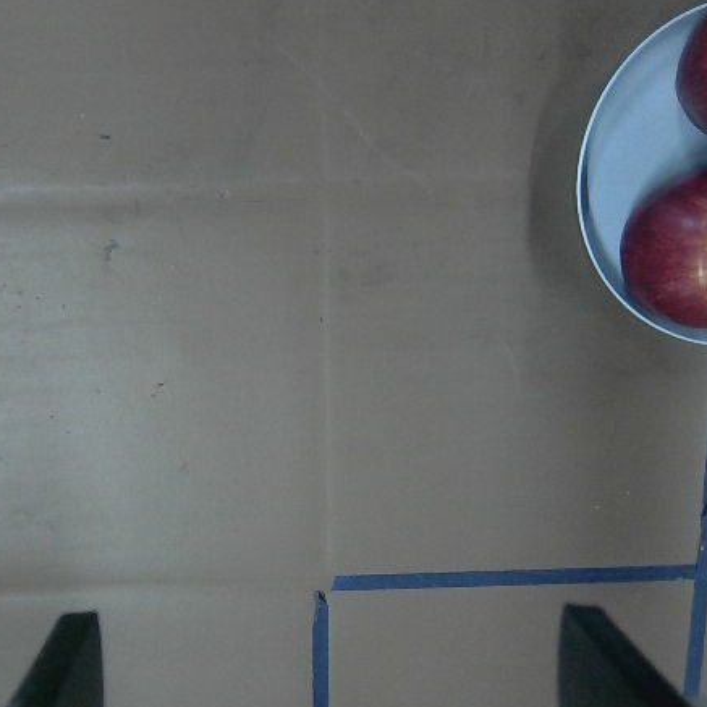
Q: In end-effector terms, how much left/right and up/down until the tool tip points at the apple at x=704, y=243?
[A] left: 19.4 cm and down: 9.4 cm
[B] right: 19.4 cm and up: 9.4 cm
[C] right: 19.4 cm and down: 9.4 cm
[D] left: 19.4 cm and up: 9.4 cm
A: [B]
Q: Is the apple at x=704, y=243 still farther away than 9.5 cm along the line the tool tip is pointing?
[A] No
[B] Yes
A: [B]
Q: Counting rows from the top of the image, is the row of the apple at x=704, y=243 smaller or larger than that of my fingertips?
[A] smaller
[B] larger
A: [A]
